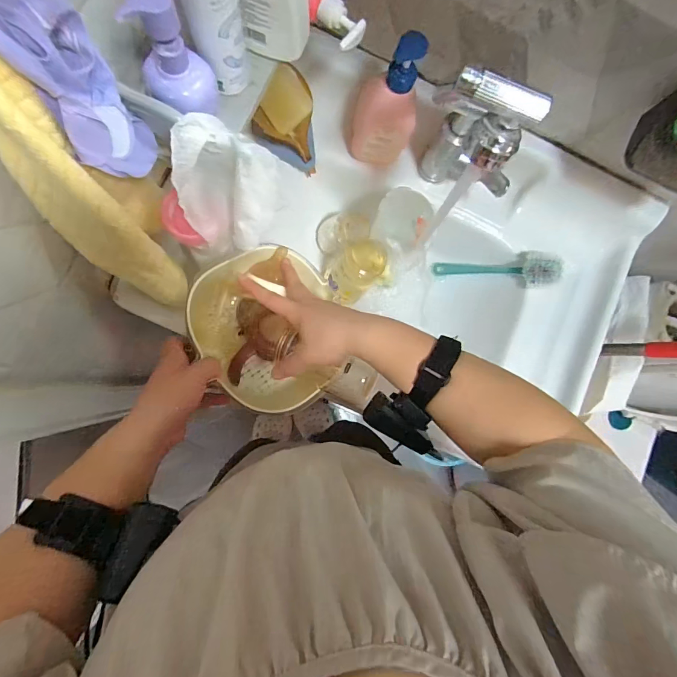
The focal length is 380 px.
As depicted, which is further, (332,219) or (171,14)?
(332,219)

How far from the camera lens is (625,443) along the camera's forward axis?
107.2 cm

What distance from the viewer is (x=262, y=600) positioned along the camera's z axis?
0.21 meters

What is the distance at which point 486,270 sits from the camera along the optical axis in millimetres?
670

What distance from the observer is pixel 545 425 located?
0.31 meters

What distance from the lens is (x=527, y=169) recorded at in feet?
1.97

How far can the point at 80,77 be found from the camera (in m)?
0.29

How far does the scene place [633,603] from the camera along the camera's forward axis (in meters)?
0.16

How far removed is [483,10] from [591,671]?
585 mm

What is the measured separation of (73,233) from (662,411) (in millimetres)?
1327

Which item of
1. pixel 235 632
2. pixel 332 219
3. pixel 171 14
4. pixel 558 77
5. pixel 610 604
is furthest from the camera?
pixel 332 219

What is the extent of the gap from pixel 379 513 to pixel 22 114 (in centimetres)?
36.4

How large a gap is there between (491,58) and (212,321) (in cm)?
48.4

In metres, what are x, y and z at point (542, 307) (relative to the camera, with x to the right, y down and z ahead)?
(0.340, -0.052, 0.632)

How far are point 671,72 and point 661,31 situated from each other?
43 millimetres

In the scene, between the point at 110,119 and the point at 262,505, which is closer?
the point at 262,505

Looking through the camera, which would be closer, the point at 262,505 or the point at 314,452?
the point at 262,505

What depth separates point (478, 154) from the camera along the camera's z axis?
35.2 cm

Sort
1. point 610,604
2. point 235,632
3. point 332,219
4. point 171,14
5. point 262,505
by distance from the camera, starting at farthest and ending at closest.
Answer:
point 332,219 > point 171,14 > point 262,505 > point 235,632 > point 610,604

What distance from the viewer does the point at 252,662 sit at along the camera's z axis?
18.4cm

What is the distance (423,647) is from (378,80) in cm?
60.5

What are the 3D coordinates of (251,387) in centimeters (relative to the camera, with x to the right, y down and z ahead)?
(-11.3, 6.3, 49.0)

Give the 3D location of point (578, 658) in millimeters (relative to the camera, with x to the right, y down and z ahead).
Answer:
(100, 134, 158)
